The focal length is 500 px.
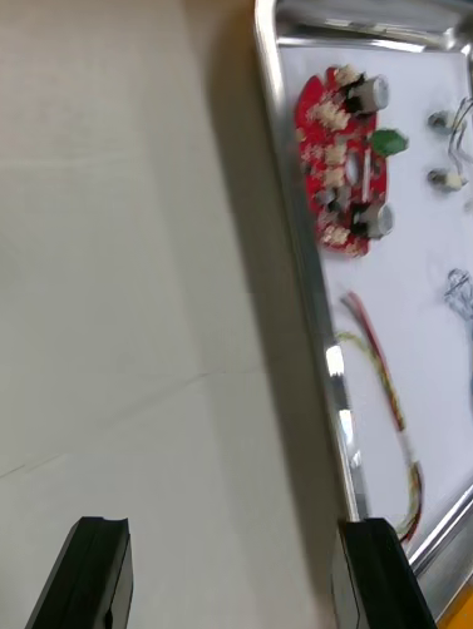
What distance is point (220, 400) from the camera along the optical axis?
21.4 centimetres

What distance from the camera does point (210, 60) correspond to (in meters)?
0.21

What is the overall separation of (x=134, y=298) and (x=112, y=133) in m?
0.06

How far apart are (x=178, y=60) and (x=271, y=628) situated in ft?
0.85

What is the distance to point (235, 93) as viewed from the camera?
21.6cm

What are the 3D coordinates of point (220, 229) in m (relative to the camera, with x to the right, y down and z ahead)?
(-0.007, -0.036, 0.212)

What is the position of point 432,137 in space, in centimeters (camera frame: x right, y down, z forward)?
(12.5, -11.3, 31.1)

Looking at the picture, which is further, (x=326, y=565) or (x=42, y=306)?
(x=326, y=565)

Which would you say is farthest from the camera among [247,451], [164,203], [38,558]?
[247,451]

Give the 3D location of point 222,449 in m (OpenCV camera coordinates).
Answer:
(-0.006, 0.058, 0.216)

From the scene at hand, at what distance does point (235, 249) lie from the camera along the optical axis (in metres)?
0.22

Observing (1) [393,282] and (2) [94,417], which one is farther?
(1) [393,282]

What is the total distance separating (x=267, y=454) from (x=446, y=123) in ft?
0.78

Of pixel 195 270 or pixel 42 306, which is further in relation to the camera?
pixel 195 270

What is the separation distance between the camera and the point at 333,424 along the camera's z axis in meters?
0.23

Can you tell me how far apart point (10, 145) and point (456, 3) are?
269mm

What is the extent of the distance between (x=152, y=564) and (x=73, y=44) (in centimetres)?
19.6

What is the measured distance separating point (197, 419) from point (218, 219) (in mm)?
84

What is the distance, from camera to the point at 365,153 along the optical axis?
255mm

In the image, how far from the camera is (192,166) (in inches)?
7.97

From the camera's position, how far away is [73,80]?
0.558 ft

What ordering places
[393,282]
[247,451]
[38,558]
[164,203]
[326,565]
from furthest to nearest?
[393,282]
[326,565]
[247,451]
[164,203]
[38,558]

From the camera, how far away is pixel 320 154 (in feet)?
0.77
